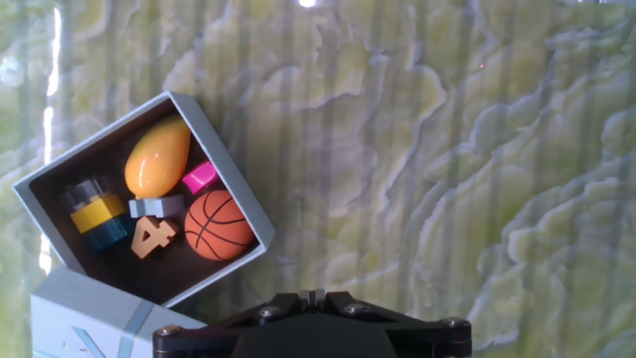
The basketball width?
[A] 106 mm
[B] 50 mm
[B]
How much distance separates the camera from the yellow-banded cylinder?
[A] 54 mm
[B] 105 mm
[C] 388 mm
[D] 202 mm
[C]
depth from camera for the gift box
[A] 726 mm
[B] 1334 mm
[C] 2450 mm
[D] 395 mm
[D]
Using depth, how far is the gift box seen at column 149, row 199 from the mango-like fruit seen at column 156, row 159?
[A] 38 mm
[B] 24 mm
[A]
